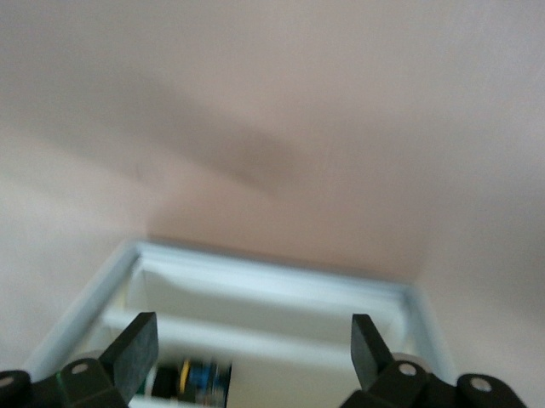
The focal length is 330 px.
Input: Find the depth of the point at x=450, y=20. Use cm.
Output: Looks like 20.1 centimetres.
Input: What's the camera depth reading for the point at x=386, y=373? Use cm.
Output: 10.4 centimetres from the camera.
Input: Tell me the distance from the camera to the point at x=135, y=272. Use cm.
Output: Somewhere near 30.8 centimetres.
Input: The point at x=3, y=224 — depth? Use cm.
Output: Its depth is about 34.3 centimetres.
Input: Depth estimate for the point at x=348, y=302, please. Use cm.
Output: Roughly 30.7 centimetres.
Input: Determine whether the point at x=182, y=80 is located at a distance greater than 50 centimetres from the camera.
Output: No.
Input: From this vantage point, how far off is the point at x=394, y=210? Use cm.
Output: It's about 27.4 centimetres away.
